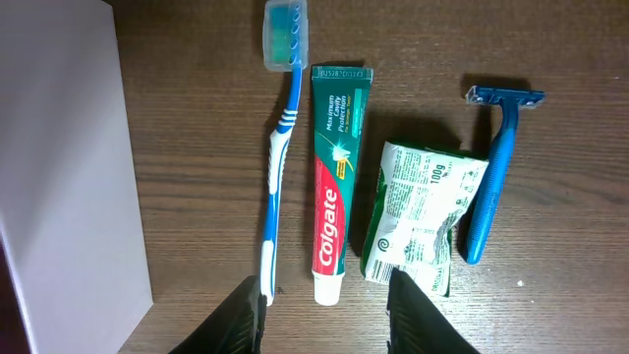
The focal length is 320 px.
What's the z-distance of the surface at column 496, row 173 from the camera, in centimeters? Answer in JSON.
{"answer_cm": 18.7}
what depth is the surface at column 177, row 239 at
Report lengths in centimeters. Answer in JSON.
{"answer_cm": 21.0}
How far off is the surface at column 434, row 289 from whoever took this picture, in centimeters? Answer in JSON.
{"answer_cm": 18.6}
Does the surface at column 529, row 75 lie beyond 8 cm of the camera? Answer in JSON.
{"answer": true}
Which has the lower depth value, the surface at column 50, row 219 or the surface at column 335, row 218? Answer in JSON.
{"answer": "surface at column 50, row 219"}
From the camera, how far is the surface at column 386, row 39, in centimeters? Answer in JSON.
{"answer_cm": 18.7}
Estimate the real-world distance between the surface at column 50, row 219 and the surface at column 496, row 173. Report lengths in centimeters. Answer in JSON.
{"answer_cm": 22.6}
